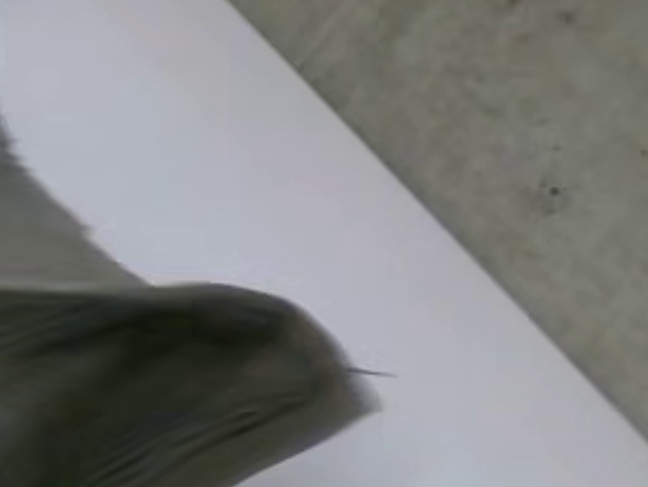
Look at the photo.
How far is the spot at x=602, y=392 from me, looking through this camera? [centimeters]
~63.9 centimeters
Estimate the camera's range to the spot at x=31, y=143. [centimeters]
~44.9 centimeters
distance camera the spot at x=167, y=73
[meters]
~0.571 meters
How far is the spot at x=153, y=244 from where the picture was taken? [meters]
~0.447 meters
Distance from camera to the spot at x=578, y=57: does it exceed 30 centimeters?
yes
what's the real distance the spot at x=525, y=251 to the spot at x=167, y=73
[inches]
~10.8 inches
